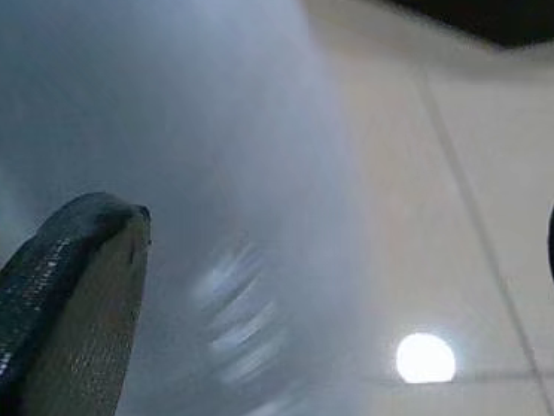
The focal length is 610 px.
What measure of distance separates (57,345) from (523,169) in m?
0.83

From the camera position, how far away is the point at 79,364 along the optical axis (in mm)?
75

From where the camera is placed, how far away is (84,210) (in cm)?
8.9

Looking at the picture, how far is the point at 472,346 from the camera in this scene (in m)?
0.64

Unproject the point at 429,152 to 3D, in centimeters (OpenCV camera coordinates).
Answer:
(21.2, -7.6, 82.6)

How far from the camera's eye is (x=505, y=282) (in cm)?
70.3

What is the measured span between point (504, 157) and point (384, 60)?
24.1 cm

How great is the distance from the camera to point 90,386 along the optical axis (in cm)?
7.9

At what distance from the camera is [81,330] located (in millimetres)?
74

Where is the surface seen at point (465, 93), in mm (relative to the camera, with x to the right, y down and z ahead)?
(285, -173, 893)

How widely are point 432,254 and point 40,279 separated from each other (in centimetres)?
69.1

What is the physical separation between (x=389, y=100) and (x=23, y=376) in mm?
853

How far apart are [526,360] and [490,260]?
0.433 feet

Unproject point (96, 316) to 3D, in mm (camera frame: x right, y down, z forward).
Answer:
(-23, 14, 79)

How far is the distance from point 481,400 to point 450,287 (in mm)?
136

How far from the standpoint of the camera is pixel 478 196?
78.6 cm

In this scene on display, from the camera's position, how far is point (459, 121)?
85.8 centimetres

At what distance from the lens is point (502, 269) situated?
71.6cm
